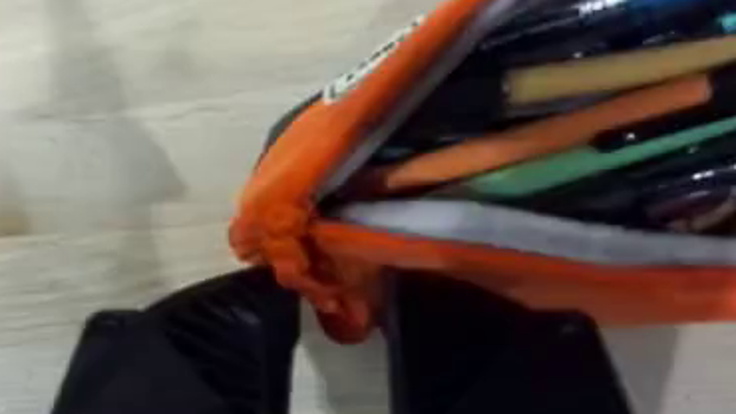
Depth-wise, of the orange pencil pouch at pixel (484, 245) and the spot at pixel (257, 116), the nearer is the orange pencil pouch at pixel (484, 245).
